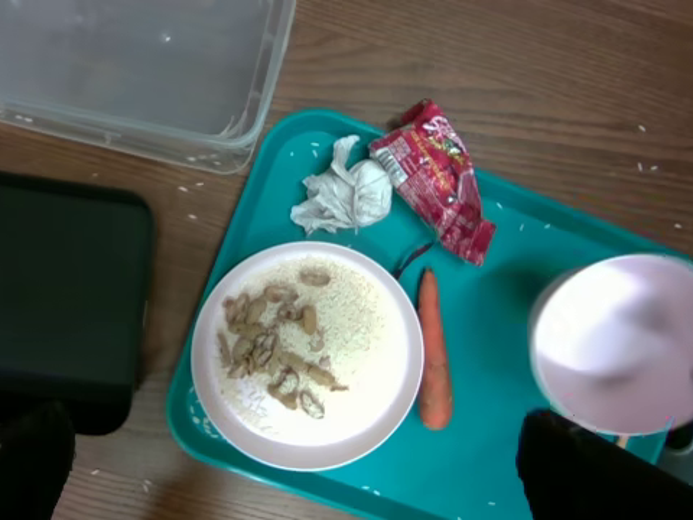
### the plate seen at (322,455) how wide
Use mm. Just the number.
185

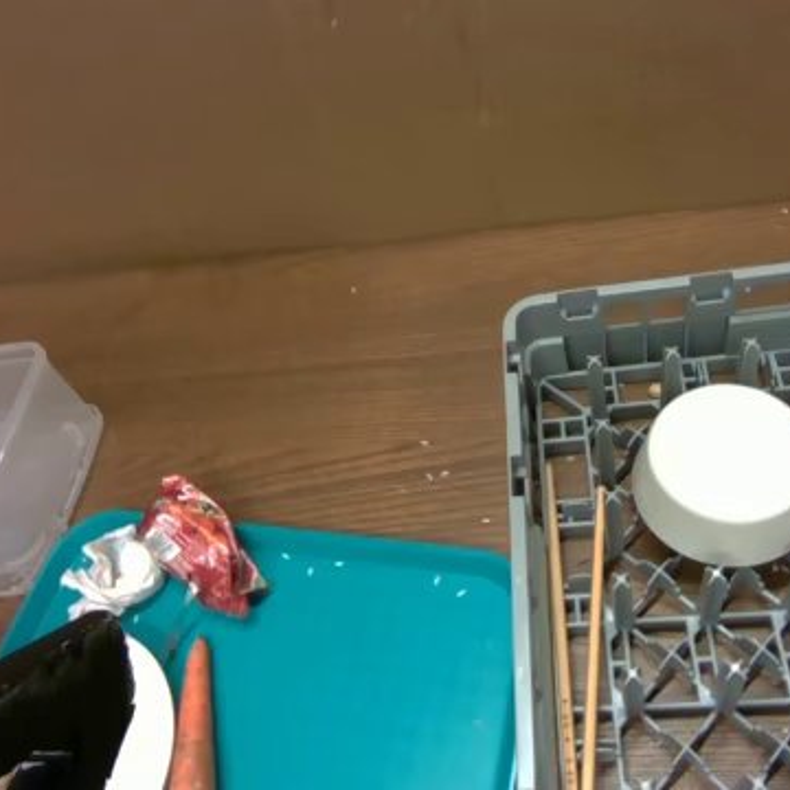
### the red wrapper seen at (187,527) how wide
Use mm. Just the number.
56

